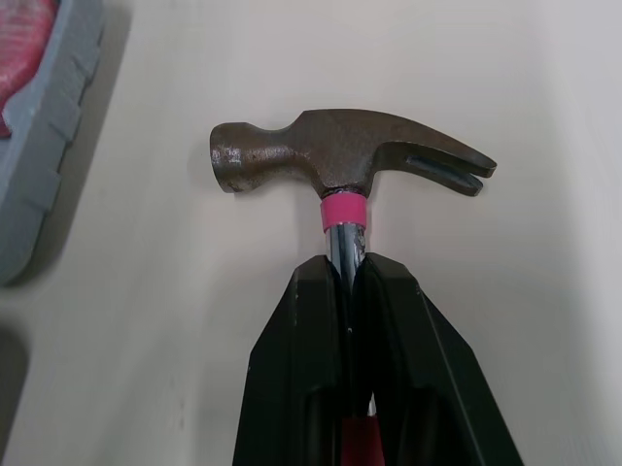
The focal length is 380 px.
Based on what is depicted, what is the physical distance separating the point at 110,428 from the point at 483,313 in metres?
0.100

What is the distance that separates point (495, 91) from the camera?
113 millimetres

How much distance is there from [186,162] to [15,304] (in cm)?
6.4

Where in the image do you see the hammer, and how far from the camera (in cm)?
(340, 160), 10.1 cm

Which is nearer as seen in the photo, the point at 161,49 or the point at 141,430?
the point at 141,430

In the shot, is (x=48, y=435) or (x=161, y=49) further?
(x=161, y=49)

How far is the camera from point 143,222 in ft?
0.372

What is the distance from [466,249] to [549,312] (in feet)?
0.081

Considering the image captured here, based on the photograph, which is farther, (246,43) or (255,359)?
(246,43)

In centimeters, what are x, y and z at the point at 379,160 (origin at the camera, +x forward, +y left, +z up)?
(10.5, -1.9, 2.1)

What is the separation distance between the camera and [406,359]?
0.202 ft

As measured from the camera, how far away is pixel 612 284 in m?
0.093

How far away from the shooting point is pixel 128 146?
0.401ft

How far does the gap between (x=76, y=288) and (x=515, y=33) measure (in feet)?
0.512

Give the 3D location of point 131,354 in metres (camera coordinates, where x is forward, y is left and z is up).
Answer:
(0.102, 0.049, -0.033)

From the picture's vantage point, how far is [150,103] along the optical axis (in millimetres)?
127

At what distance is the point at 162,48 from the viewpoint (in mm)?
134

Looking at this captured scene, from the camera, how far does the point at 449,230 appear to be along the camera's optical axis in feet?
0.336
